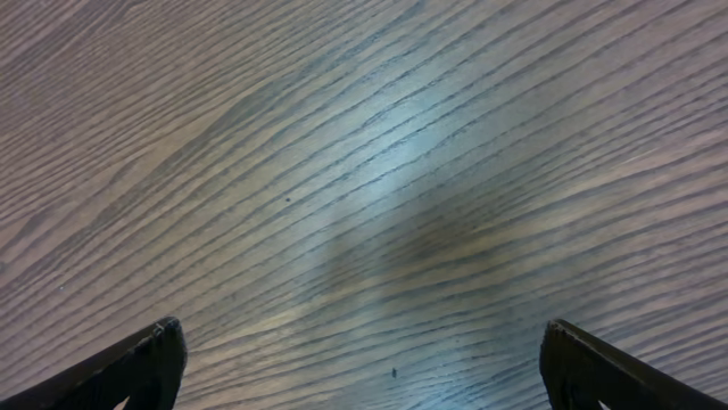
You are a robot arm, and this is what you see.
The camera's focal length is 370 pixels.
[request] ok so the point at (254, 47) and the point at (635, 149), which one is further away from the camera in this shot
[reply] the point at (254, 47)
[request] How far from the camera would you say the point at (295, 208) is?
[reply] 20.5 centimetres
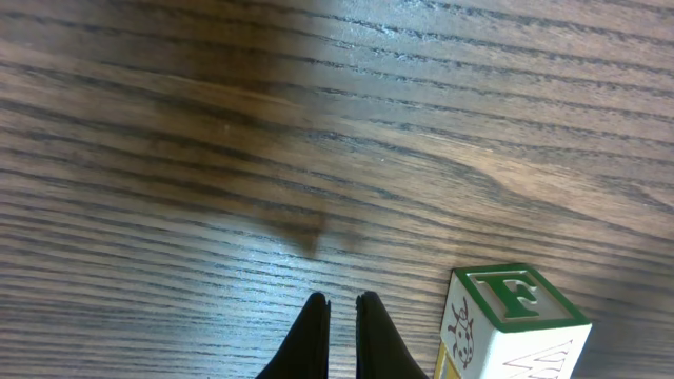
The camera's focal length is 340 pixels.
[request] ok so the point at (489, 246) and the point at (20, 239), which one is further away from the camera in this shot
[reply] the point at (489, 246)
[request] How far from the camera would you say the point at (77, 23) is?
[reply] 7.5 centimetres
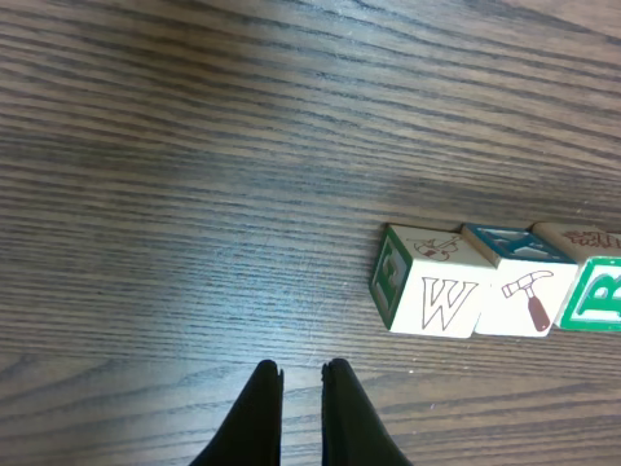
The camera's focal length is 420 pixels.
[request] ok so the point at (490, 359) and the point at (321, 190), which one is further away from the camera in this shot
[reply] the point at (490, 359)
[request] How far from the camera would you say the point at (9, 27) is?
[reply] 11.8 centimetres
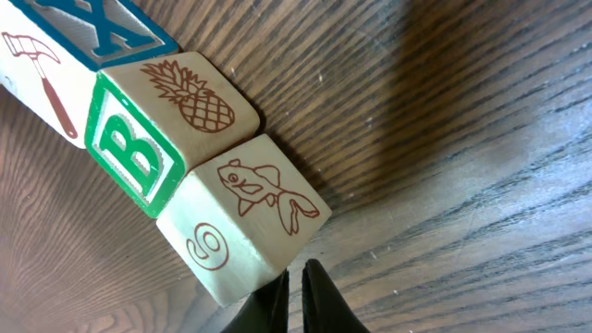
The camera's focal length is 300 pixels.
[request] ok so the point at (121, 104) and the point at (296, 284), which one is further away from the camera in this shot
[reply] the point at (296, 284)
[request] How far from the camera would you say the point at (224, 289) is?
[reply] 7.9 centimetres
